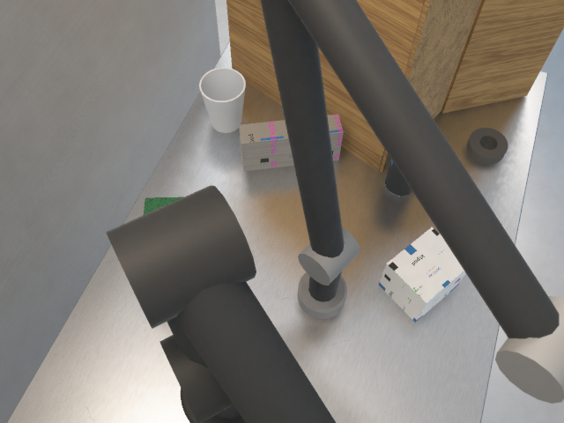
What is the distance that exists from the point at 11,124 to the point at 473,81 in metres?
0.772

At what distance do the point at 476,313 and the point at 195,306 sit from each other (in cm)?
53.1

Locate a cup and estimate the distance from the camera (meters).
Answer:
(224, 90), 1.100 meters

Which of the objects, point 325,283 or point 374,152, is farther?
point 374,152

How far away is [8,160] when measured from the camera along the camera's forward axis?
33.04 inches

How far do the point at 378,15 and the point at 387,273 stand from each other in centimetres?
37.5

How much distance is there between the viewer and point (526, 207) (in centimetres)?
179.2

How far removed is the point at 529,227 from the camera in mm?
1756

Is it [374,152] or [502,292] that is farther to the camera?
[374,152]

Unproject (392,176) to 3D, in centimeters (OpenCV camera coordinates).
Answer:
(18.7, -5.9, 101.0)

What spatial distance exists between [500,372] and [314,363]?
0.844 meters

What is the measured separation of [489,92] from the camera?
1.121 meters

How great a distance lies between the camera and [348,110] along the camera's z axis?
101.1cm

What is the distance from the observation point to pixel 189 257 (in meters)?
0.562

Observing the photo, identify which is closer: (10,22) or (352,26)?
(352,26)

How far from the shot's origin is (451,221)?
0.465m

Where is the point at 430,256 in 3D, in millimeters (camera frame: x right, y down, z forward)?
(223, 67, 898)

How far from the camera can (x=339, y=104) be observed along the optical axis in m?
1.016
